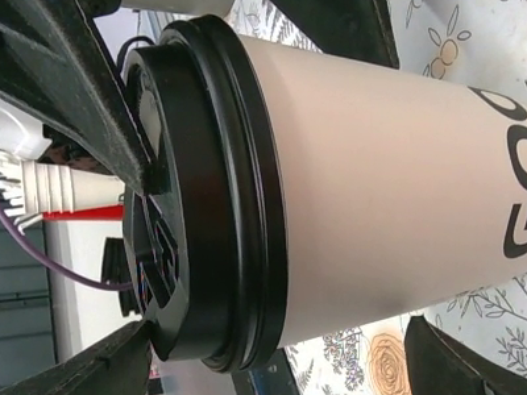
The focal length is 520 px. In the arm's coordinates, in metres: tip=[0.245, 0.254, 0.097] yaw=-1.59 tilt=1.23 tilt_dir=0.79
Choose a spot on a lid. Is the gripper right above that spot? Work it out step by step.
Lid: pixel (204, 236)
Going straight down, the gripper lands at: (502, 300)
Error right in the picture ≈ 0.034 m (measured parallel to the ground, though from here the point appears left of the landing spot)
Error up in the picture ≈ 0.033 m
Picture right, in the arm's axes = (cos(yaw), sin(yaw)) = (cos(-1.59), sin(-1.59)) = (-0.019, -1.000)
Picture up, in the arm's axes = (-sin(yaw), cos(yaw)) = (1.000, -0.019)
Move = error right × picture right + error up × picture up = 0.034 × (-0.019, -1.000) + 0.033 × (1.000, -0.019) = (0.032, -0.035) m
Target = tip + move = (0.245, 0.254) + (0.032, -0.035) = (0.277, 0.219) m
Distance to move = √(0.032² + (-0.035)²) = 0.047 m
Lined up (within 0.02 m)? 0.047 ≥ 0.02, so no
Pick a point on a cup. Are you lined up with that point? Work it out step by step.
Cup: pixel (340, 194)
Going straight down, the gripper lands at: (502, 300)
Error right in the picture ≈ 0.035 m (measured parallel to the ground, though from here the point appears left of the landing spot)
Error up in the picture ≈ 0.041 m
Picture right, in the arm's axes = (cos(yaw), sin(yaw)) = (cos(-1.59), sin(-1.59)) = (-0.019, -1.000)
Picture up, in the arm's axes = (-sin(yaw), cos(yaw)) = (1.000, -0.019)
Move = error right × picture right + error up × picture up = 0.035 × (-0.019, -1.000) + 0.041 × (1.000, -0.019) = (0.040, -0.036) m
Target = tip + move = (0.245, 0.254) + (0.040, -0.036) = (0.285, 0.218) m
Distance to move = √(0.040² + (-0.036)²) = 0.054 m
Lined up (within 0.02 m)? 0.054 ≥ 0.02, so no
